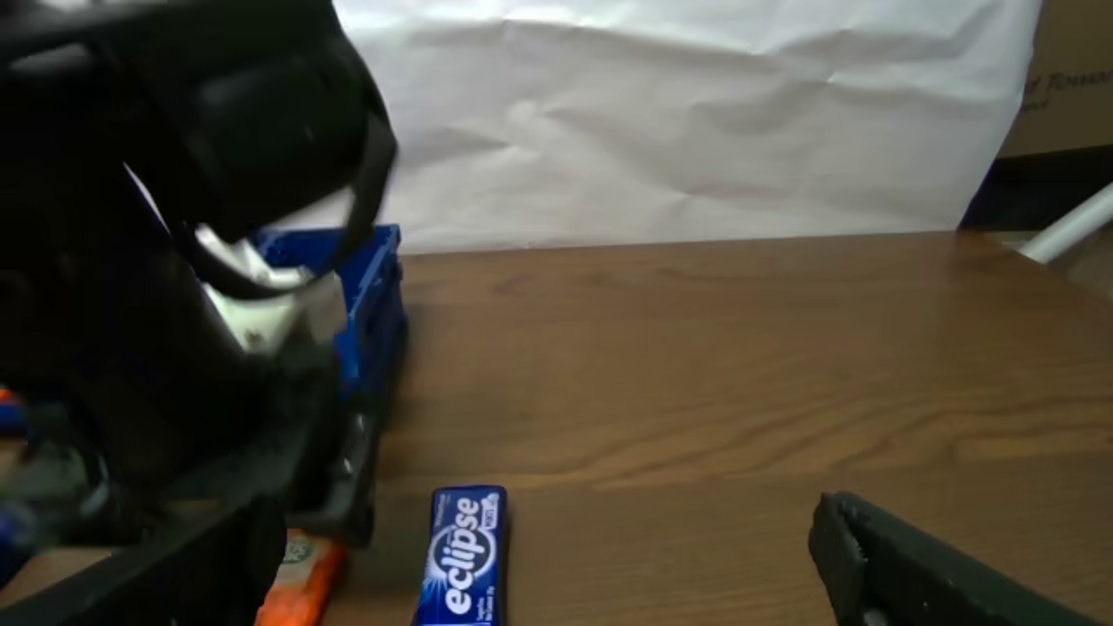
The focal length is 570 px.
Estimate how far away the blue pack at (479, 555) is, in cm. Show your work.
Actual size ≈ 3.6 cm
Edge pixels: (429, 554), (507, 557)
Size in the image = sqrt((507 - 429)^2 + (557 - 554)^2) = 78 px
Distance from the camera = focal length * actual size / size in the image = 570 * 3.6 / 78 = 26.3 cm
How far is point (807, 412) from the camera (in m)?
0.38
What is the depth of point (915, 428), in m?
0.36
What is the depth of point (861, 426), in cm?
36.8
